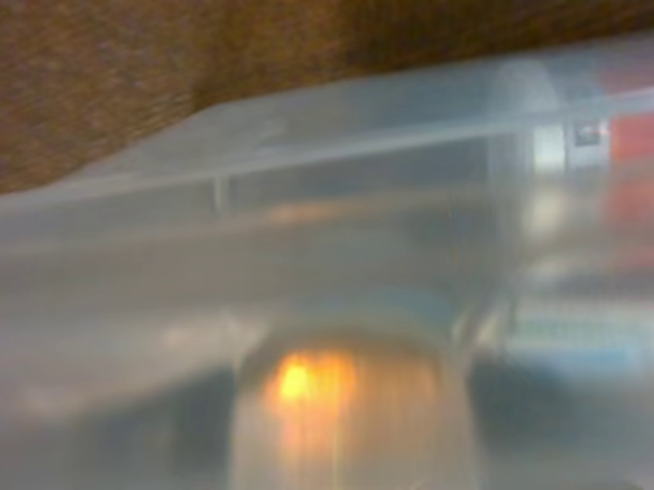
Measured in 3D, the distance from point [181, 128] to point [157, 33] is 0.022 m.
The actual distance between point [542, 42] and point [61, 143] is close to 0.120 m.
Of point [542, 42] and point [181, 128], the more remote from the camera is point [181, 128].
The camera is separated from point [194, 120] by 0.111 m.
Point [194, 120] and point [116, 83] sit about 0.020 m from each other.
